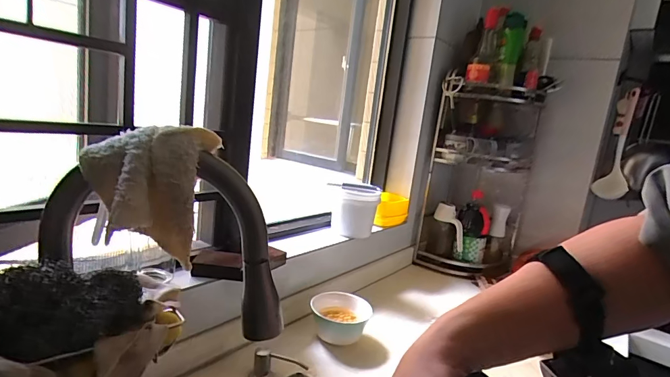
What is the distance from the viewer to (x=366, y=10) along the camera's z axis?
102.70 inches

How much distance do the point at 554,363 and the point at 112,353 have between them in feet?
1.247

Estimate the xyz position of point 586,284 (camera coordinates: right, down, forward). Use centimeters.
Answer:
(20.5, 7.8, 31.8)

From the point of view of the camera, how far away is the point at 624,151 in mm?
1206

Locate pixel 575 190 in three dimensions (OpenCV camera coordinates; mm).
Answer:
(782, 8, 1273)

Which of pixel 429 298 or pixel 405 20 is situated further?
pixel 405 20

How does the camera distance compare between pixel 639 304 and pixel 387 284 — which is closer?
pixel 639 304

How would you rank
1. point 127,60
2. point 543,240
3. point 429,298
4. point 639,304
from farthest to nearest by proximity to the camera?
1. point 543,240
2. point 429,298
3. point 127,60
4. point 639,304

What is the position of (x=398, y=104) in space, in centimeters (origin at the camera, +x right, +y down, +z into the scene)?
(23.8, -31.7, 147.3)

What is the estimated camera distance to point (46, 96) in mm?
848

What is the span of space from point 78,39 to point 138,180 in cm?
28.5

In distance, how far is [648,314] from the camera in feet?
1.045

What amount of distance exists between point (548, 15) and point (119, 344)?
1.366 meters

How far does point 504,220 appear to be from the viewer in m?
1.280

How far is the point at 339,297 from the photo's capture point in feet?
2.973

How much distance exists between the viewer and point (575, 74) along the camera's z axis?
1.169m

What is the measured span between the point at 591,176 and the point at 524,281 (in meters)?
1.101

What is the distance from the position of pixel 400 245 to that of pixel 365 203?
1.057 ft

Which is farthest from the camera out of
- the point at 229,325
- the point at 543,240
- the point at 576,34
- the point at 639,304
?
the point at 543,240

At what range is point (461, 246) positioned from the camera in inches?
48.92

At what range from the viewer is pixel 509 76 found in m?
1.124

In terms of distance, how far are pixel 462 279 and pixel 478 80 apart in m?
0.605

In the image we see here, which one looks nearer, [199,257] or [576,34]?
[199,257]
